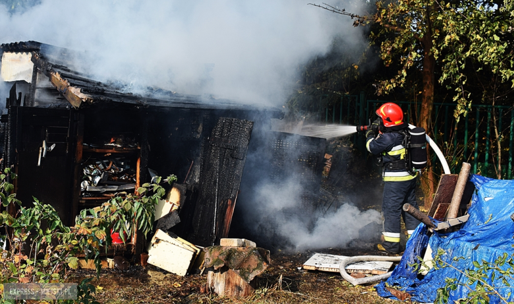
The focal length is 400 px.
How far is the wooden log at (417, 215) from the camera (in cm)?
437.5
